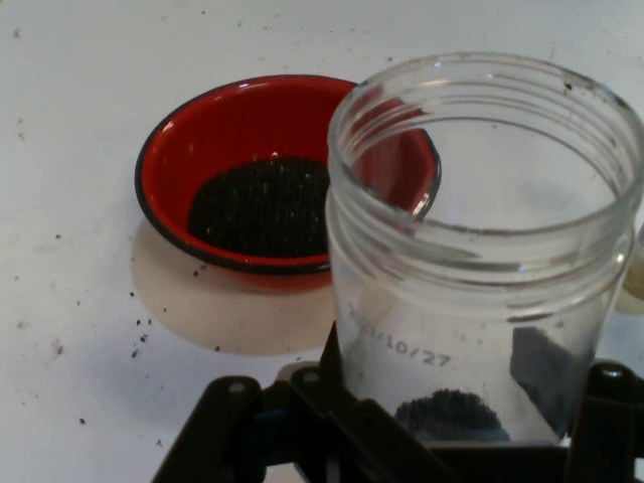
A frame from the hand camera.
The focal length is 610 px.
Input: Where in the image can you see the bowl?
Output: column 192, row 151
